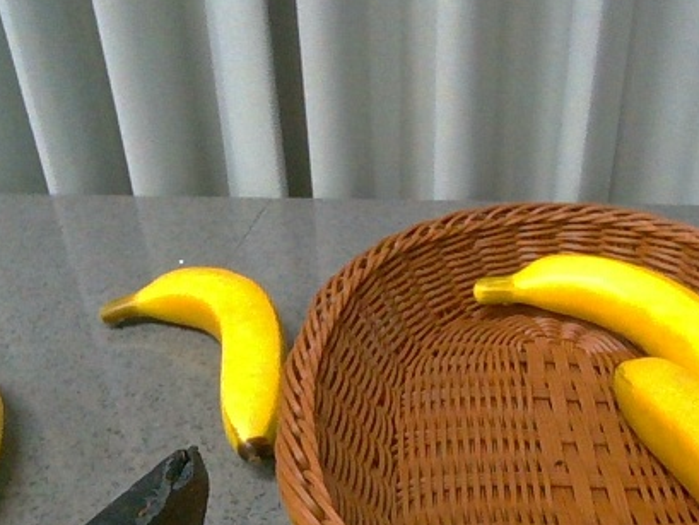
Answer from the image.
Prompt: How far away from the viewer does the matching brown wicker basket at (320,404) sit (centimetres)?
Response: Close to 27.7 centimeters.

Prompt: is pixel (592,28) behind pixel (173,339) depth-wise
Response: yes

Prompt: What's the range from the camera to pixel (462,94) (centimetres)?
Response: Maybe 60.5 centimeters.

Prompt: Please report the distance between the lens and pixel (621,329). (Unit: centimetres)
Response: About 37.0 centimeters from the camera.

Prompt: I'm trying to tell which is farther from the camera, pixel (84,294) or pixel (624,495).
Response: I'd go with pixel (84,294).

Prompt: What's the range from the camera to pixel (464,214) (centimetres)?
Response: Roughly 41.7 centimeters from the viewpoint.

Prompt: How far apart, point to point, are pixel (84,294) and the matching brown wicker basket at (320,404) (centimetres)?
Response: They're about 27.9 centimeters apart.

